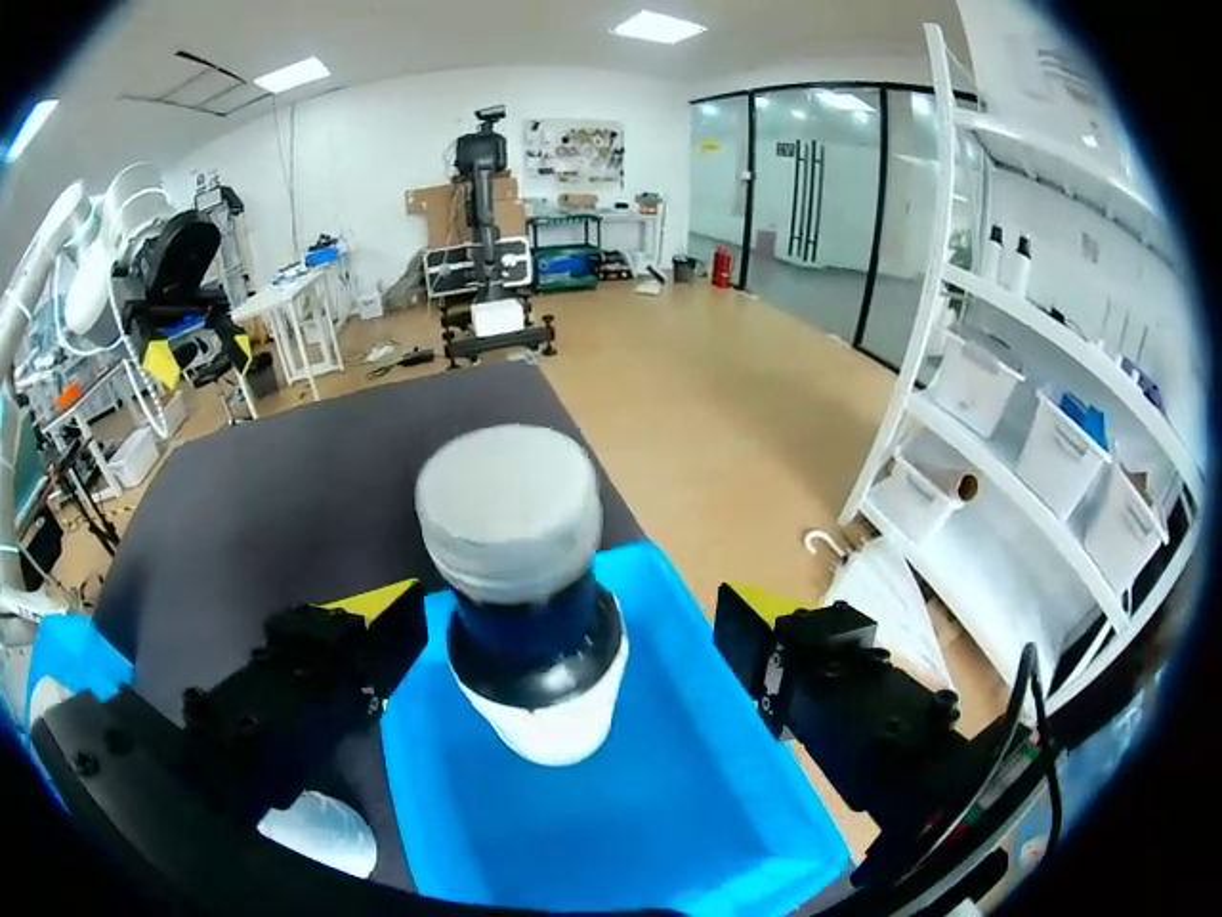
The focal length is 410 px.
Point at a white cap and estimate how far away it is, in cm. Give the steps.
Pixel: (506, 495)
Edge pixels: (421, 527), (598, 501)
Size in the image = sqrt((598 - 421)**2 + (527 - 501)**2) = 179 px
True size ~ 3.8 cm
Distance = focal length * true size / size in the image = 410 * 3.8 / 179 = 8.7 cm
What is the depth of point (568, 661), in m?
0.105
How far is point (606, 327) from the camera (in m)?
2.860
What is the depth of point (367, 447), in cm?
43.0
